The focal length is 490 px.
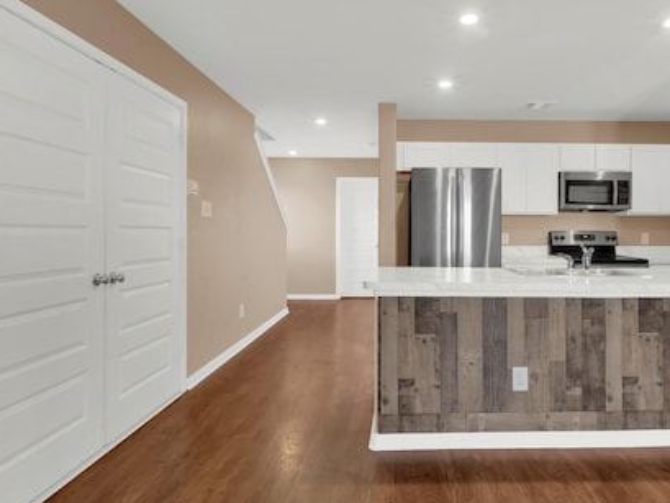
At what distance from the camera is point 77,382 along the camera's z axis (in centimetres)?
259

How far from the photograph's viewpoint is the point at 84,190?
260 centimetres

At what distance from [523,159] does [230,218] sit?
2863 millimetres

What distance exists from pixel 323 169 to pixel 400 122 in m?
3.20

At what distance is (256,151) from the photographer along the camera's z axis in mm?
5572

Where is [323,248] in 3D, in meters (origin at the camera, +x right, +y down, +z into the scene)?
(-0.15, -0.06, 8.41)

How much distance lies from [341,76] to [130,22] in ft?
4.93

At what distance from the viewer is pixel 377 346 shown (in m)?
2.73

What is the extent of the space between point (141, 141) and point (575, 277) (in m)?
2.65

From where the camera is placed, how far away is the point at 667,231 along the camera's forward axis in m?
4.79

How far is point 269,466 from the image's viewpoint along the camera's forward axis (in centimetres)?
256

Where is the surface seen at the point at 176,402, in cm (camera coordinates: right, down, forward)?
(-106, 103, 360)

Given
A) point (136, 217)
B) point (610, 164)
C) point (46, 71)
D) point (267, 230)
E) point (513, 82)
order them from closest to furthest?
point (46, 71) → point (136, 217) → point (513, 82) → point (610, 164) → point (267, 230)

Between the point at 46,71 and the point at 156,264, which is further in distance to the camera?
the point at 156,264

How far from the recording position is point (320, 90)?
4.36m

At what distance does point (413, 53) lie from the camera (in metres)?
3.31

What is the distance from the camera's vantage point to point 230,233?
473 cm

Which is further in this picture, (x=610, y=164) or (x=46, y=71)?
(x=610, y=164)

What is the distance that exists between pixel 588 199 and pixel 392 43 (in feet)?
8.65

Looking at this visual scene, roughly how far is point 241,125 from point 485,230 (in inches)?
103

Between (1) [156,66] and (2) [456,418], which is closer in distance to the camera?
(2) [456,418]

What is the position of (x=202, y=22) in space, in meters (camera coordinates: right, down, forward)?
(-0.77, -1.37, 3.07)

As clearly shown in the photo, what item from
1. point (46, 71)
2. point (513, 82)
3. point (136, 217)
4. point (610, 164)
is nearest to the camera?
point (46, 71)
